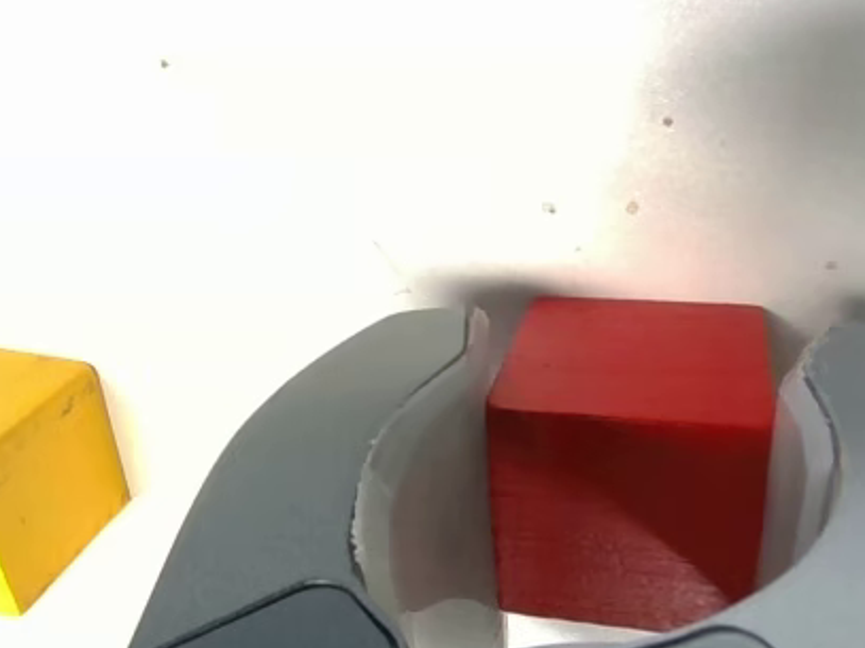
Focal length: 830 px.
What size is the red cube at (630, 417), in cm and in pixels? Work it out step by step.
True size ≈ 5.3 cm
Edge pixels: (621, 626), (635, 303)
Apparent size = √((635 − 621)² + (626 − 303)²) = 323 px
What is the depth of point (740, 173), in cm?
13.1
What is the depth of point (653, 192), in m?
0.135
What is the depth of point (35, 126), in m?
0.156
